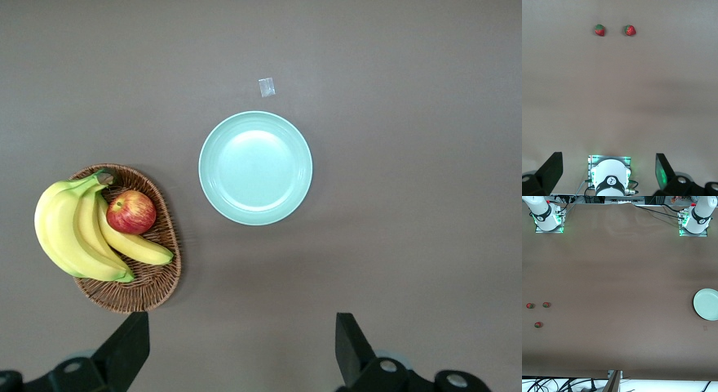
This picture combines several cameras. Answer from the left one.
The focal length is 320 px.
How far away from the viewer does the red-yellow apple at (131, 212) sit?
519 mm.
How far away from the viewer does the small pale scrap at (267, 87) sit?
551 mm.
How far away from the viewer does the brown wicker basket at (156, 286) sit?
601 mm.
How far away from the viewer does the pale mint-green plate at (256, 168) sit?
567 mm.
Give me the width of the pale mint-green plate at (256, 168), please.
199 mm.
